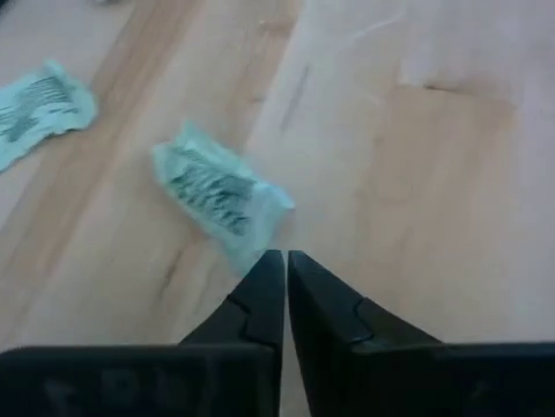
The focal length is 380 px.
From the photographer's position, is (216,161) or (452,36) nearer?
(216,161)

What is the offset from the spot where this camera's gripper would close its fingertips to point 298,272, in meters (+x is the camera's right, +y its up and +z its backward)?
(0.001, 0.003, 0.020)

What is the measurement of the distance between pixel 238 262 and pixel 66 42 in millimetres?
129

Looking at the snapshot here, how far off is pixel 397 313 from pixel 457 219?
3.6cm

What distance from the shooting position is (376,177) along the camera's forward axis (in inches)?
4.99

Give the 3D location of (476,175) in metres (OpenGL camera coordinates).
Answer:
(0.065, 0.011, -0.126)

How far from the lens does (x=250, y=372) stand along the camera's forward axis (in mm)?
34

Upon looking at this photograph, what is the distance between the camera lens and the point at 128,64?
15.2 centimetres

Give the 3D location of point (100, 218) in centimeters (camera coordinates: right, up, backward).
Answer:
(-5.9, -0.3, -12.2)

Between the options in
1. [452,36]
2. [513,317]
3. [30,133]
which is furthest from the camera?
[452,36]

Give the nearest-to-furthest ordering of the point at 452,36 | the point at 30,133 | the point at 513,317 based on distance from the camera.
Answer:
the point at 513,317
the point at 30,133
the point at 452,36

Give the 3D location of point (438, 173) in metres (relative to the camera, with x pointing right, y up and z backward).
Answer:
(0.053, 0.012, -0.127)

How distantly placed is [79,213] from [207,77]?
0.071 m

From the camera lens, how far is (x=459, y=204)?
122 millimetres

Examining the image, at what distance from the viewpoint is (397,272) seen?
11.3cm

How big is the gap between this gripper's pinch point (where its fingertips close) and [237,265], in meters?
0.017

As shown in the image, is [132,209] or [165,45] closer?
[132,209]

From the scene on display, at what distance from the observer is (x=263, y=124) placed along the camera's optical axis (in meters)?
0.137

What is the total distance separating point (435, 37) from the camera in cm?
15.4

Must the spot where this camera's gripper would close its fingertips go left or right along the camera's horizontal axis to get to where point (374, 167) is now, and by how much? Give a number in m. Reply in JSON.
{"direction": "right", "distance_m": 0.028}

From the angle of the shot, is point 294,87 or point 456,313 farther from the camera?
point 294,87

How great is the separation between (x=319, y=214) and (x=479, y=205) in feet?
0.165

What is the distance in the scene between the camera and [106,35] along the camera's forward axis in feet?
0.526

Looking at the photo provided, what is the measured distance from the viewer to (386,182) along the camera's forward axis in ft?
0.413

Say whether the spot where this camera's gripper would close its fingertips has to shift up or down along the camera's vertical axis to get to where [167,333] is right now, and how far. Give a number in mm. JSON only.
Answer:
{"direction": "down", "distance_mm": 18}

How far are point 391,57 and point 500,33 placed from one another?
46 millimetres
